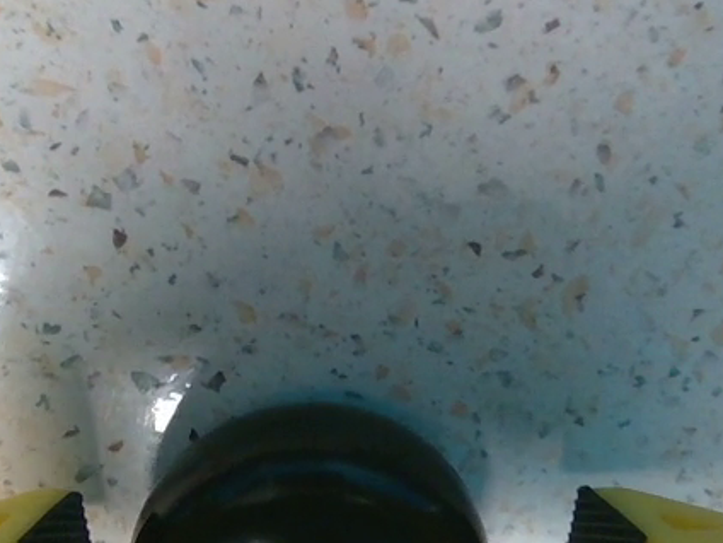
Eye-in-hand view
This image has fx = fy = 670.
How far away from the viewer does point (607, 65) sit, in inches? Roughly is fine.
3

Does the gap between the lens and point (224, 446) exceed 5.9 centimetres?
Yes

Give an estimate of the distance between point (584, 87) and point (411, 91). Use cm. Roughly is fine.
2

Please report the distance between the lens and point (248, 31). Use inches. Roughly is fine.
3

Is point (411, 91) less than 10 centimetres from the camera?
Yes

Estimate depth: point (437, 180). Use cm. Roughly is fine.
9

